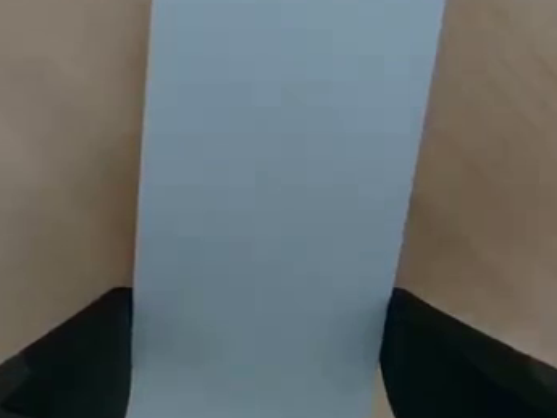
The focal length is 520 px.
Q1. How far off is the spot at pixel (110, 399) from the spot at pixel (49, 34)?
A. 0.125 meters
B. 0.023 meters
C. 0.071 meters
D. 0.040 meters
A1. C

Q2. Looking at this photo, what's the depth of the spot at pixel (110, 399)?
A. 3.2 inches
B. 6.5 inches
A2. A

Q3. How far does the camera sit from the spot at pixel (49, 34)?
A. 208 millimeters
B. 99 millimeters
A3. B

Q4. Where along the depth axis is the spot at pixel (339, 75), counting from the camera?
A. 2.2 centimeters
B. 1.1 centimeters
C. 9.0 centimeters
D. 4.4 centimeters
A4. C

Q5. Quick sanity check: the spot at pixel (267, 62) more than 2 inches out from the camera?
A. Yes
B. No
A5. A

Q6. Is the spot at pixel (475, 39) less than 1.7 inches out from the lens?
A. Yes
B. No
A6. B

